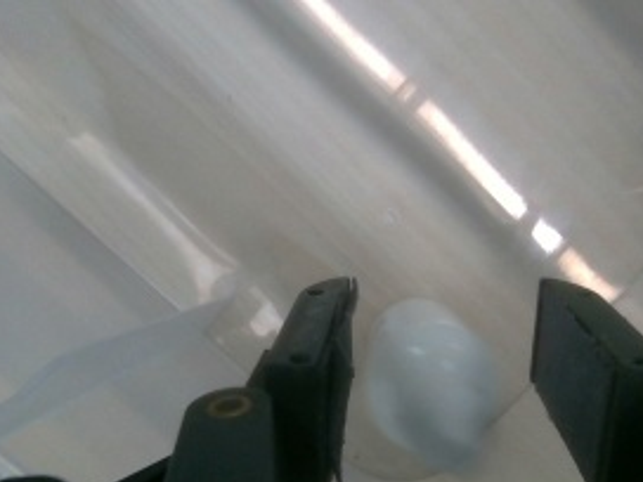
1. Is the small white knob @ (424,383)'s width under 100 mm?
yes
